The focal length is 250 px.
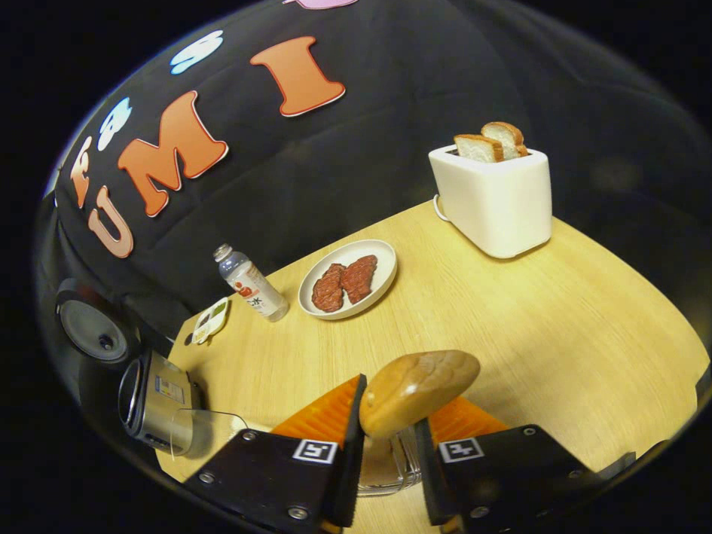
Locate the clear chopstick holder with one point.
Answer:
(384, 467)

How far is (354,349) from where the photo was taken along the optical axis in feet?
1.031

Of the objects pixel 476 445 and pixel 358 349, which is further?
pixel 358 349

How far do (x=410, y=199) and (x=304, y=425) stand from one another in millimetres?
610

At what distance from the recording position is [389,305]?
0.352 m

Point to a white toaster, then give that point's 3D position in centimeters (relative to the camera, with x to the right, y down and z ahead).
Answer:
(493, 196), at (15.6, -9.5, 23.6)

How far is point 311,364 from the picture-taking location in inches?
12.86

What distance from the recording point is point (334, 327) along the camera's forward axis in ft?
1.219

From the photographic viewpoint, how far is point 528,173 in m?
0.206

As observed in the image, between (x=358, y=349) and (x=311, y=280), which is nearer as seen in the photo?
(x=358, y=349)

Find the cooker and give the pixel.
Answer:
(154,392)

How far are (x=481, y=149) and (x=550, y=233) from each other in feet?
0.551

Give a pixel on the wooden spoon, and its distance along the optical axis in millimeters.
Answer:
[418,382], 80 millimeters

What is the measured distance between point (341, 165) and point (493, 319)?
49.5cm

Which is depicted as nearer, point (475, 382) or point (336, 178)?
point (475, 382)

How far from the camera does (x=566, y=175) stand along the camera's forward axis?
41.6 cm

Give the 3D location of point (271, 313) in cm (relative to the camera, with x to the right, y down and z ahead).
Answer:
(-16.9, 10.3, 45.2)

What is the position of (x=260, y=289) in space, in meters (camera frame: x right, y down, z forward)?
(-0.181, 0.047, 0.428)

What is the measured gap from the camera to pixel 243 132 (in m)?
0.455

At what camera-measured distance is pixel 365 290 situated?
0.379 m

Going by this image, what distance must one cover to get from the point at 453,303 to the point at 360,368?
15.4cm

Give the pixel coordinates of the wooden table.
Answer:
(580, 335)

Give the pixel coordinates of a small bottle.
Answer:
(249,283)
